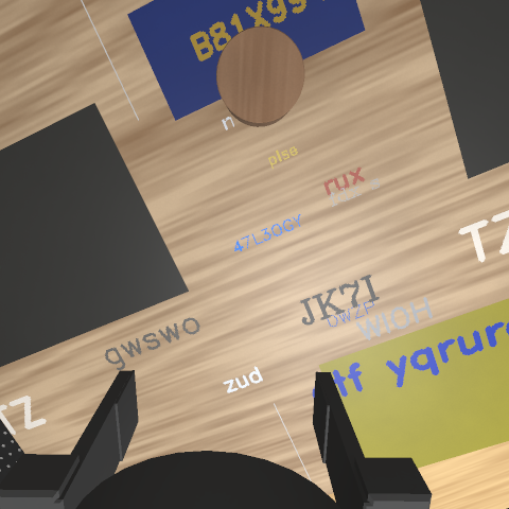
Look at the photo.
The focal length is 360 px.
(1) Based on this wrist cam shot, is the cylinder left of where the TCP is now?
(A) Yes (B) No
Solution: (B)
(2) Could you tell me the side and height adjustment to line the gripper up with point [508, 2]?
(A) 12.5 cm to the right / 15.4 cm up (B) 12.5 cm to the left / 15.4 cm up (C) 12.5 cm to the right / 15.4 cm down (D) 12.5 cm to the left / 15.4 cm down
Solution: (A)
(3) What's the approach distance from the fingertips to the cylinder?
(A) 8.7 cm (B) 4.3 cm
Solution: (B)
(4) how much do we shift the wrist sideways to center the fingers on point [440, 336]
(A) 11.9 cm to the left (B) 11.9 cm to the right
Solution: (B)
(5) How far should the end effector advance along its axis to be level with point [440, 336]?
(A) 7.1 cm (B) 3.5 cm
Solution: (A)
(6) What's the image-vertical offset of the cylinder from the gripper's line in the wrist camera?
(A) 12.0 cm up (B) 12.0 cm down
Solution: (A)
